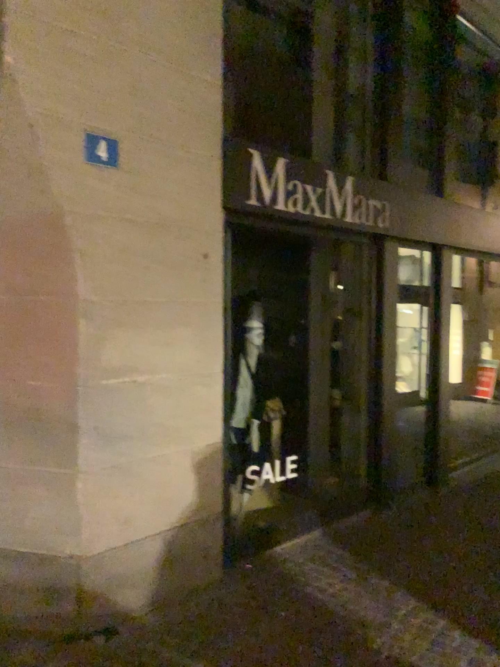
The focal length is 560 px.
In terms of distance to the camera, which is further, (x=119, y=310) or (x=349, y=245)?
(x=349, y=245)

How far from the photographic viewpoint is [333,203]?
14.4 feet

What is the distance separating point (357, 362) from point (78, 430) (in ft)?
9.25

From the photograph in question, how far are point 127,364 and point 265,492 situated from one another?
2.02 m

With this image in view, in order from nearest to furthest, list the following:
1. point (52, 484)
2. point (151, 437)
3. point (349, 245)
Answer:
point (52, 484)
point (151, 437)
point (349, 245)

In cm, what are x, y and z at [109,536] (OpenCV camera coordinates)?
(-75, 113, 300)

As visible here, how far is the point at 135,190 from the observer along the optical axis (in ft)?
10.0

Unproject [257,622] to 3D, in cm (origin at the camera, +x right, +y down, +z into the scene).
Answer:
(5, 162, 305)

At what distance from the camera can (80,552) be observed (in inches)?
115

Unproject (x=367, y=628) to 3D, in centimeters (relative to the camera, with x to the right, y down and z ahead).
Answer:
(65, 165, 306)

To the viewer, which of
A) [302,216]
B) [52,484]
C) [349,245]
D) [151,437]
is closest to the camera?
[52,484]

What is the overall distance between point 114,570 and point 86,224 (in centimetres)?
186

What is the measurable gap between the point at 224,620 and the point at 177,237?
2160mm

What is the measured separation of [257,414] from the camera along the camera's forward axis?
4.93 m

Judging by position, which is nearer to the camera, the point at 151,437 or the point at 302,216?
the point at 151,437

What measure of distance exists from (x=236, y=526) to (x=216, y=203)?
235 centimetres

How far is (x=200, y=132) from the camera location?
3377 millimetres

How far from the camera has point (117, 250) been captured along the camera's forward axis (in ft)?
9.79

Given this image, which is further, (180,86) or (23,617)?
(180,86)

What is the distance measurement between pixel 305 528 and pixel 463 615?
1390 mm

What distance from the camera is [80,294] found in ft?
9.32

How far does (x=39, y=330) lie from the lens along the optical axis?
9.43ft

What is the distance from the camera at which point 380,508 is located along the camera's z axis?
4.98 meters
